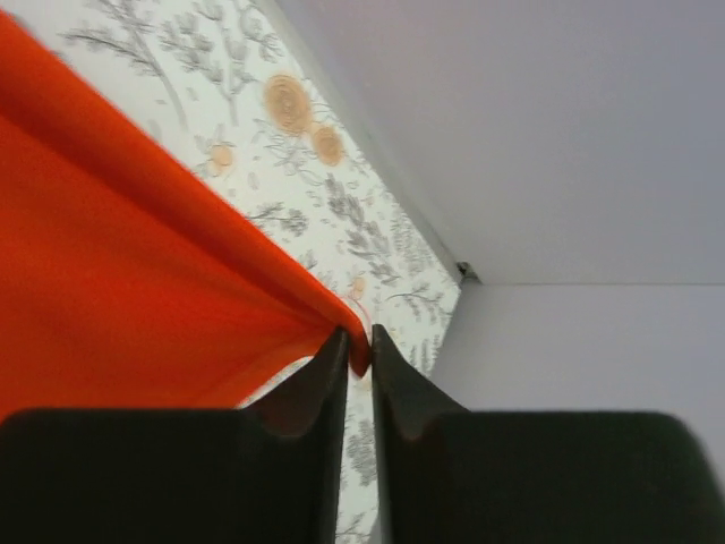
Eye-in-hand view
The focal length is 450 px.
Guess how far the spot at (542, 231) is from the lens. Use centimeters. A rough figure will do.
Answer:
39 centimeters.
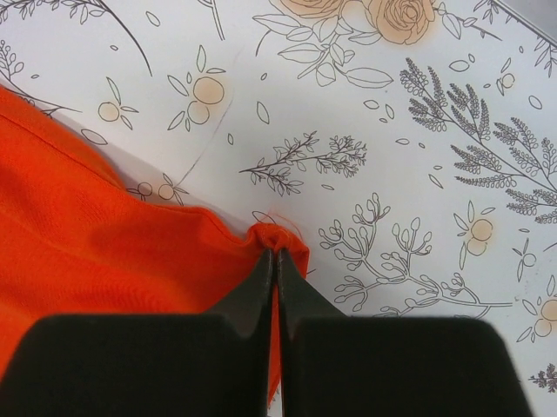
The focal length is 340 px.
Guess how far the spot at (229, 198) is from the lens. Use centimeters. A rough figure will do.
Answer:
15 centimeters.
